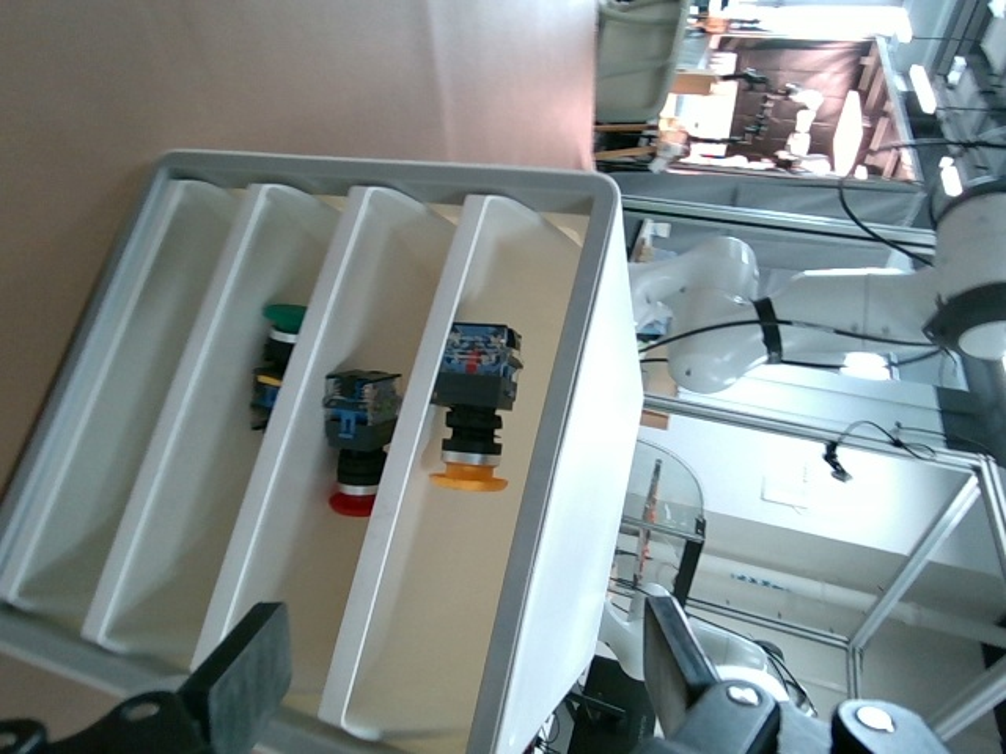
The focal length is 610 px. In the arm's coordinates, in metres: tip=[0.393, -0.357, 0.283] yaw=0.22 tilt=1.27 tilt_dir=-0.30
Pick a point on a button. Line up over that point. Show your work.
Button: pixel (472, 412)
Going straight down, the gripper lands: left of the picture
Error right in the picture ≈ 0.122 m
Error up in the picture ≈ -0.029 m
Picture right, in the arm's axes = (cos(yaw), sin(yaw)) = (cos(0.22), sin(0.22)) = (0.976, 0.218)
Picture up, in the arm's axes = (-sin(yaw), cos(yaw)) = (-0.218, 0.976)
Move = error right * picture right + error up * picture up = 0.122 * (0.976, 0.218) + (-0.029) * (-0.218, 0.976) = (0.125, -0.002) m
Goal = tip + move = (0.393, -0.357) + (0.125, -0.002) = (0.518, -0.359) m
Distance to move = sqrt(0.125^2 + (-0.002)^2) = 0.125 m
Lined up before moving (within 0.02 m)? 0.125 >= 0.02, so no
